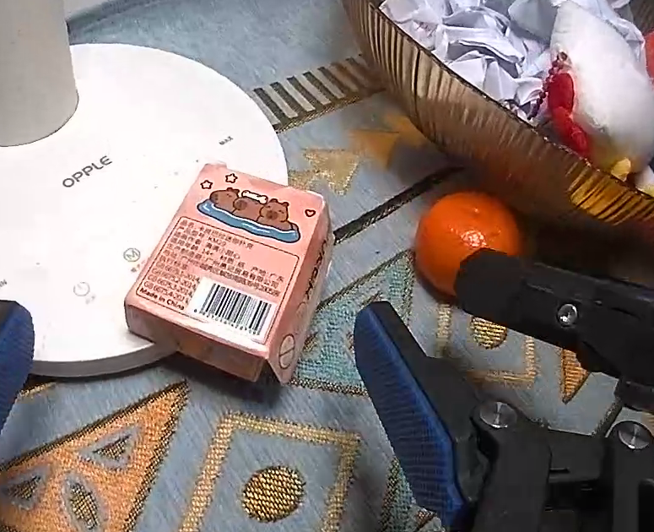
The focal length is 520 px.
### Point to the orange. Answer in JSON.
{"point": [467, 236]}

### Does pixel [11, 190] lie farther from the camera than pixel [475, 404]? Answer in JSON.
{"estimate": true}

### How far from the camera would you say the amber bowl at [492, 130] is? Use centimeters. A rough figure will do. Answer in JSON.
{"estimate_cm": 16}

